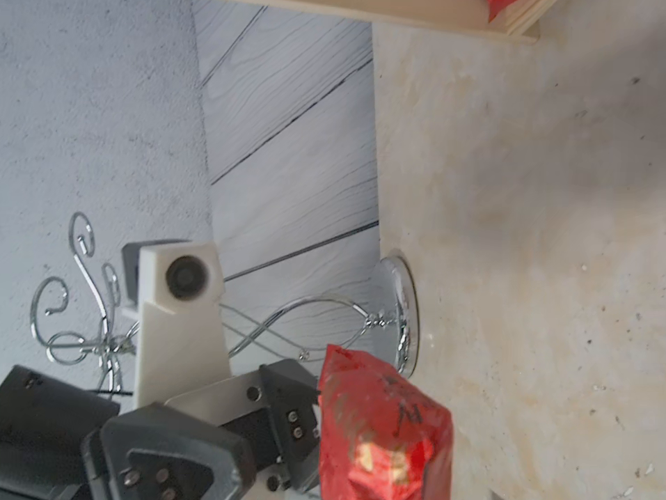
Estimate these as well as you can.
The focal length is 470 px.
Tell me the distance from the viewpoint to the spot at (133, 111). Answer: About 69.5 cm.
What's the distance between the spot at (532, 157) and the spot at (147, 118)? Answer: About 56.0 cm.
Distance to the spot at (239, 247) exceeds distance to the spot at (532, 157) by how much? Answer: About 40.6 cm.
